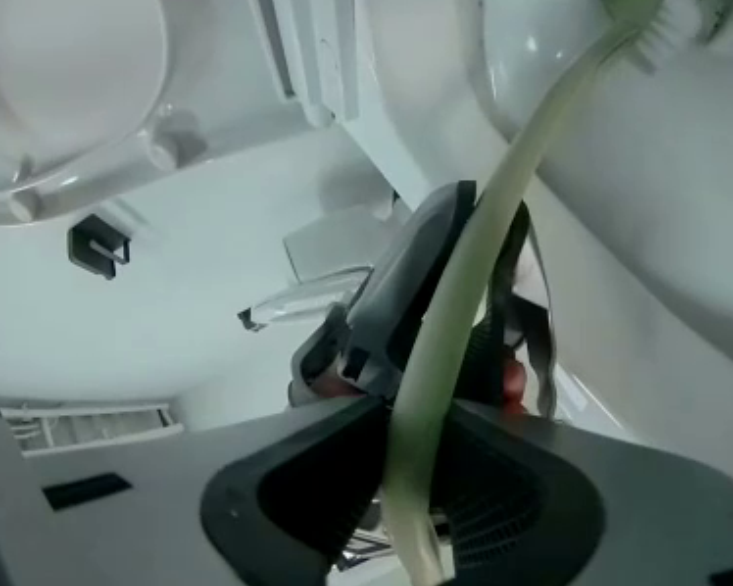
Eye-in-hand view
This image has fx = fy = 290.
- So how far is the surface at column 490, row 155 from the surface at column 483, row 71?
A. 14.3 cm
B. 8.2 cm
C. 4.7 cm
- B. 8.2 cm
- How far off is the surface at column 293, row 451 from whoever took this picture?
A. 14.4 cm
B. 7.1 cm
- B. 7.1 cm
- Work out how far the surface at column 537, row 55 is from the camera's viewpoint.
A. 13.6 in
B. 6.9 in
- B. 6.9 in
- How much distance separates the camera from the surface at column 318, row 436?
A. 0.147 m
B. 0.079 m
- B. 0.079 m
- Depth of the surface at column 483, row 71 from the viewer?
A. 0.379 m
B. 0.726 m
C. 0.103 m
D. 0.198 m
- D. 0.198 m
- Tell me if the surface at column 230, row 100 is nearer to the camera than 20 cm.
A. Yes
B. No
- B. No
